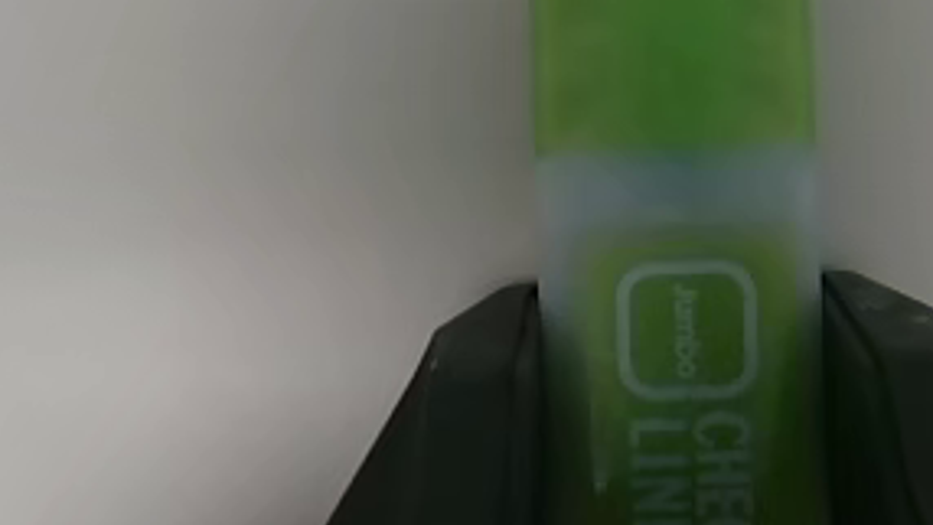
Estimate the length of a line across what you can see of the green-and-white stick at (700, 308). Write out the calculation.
Actual span ≈ 2.3 cm
Edges: (547, 315), (818, 303)
Span in the image = √((818 - 547)² + (315 - 303)²) = 271 px
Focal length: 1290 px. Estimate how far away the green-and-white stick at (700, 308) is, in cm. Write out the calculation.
Depth = focal length × actual span / span in the image = 1290 × 2.3 / 271 = 10.9 cm
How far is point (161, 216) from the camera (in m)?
0.126
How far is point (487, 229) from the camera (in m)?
0.124
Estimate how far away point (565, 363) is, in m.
0.109
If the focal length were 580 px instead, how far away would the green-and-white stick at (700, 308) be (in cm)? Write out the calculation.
Depth = focal length × actual span / span in the image = 580 × 2.3 / 271 = 4.9 cm
